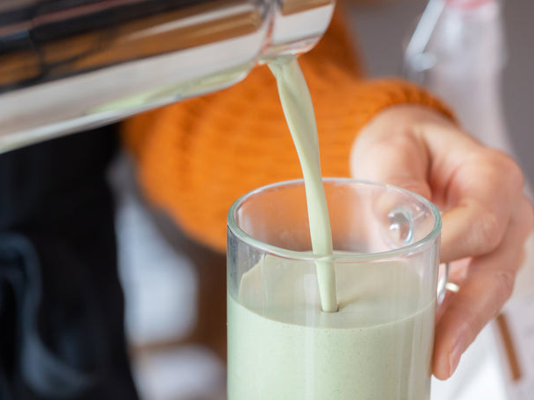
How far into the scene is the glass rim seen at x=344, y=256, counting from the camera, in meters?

0.432 meters from the camera.

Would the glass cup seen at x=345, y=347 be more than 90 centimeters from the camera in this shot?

No

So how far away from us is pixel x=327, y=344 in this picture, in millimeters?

Approximately 447 millimeters.

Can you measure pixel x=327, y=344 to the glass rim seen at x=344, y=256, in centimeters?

Estimated: 3.6 centimeters.

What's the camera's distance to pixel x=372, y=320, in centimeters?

Depth: 45.0 centimeters.

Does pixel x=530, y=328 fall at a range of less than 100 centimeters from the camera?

Yes

